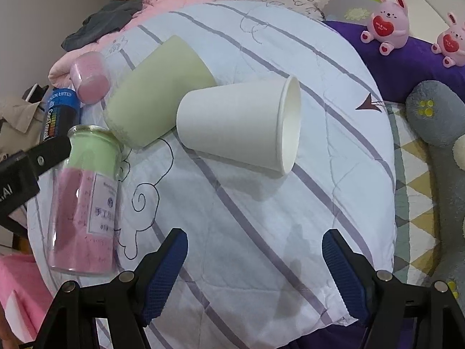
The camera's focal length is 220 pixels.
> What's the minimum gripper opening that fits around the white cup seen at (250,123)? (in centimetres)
5.7
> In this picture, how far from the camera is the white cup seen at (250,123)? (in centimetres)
13.4
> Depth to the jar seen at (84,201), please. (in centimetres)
13.7
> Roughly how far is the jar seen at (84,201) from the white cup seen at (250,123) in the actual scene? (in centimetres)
14.4
